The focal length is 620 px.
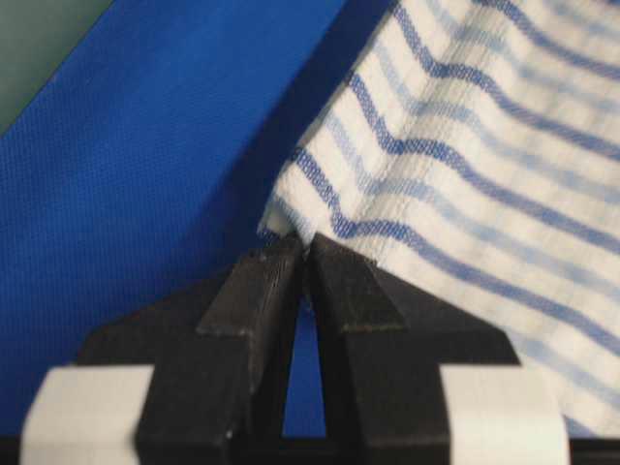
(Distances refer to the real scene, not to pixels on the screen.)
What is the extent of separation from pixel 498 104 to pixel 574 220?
4.1 centimetres

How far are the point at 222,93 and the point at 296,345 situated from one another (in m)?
0.078

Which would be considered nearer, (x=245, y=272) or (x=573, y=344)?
(x=245, y=272)

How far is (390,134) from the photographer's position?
0.576ft

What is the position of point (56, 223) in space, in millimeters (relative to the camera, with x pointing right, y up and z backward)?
(-68, 2, -174)

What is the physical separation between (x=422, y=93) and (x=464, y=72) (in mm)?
14

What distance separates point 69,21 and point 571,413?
0.609 ft

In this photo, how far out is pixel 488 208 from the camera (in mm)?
176

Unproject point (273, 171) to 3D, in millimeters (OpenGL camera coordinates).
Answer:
(-7, 16, -178)

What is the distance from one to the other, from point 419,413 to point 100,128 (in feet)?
0.464

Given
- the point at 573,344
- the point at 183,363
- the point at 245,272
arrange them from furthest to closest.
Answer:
the point at 573,344 > the point at 245,272 > the point at 183,363

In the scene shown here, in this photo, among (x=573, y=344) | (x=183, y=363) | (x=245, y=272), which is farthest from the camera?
(x=573, y=344)

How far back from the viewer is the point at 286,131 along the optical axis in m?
0.182

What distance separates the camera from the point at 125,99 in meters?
0.186

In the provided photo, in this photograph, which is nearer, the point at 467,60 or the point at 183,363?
the point at 183,363

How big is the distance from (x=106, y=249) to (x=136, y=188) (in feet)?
0.064

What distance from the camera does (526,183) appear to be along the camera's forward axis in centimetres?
17.8

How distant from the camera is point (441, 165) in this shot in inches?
6.71

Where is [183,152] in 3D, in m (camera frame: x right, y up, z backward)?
(-0.034, 0.022, -0.181)

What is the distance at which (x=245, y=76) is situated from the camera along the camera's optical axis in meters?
0.188

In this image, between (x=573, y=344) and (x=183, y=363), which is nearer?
(x=183, y=363)

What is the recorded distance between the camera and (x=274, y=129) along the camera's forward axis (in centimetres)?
18.2

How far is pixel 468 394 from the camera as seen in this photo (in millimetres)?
74
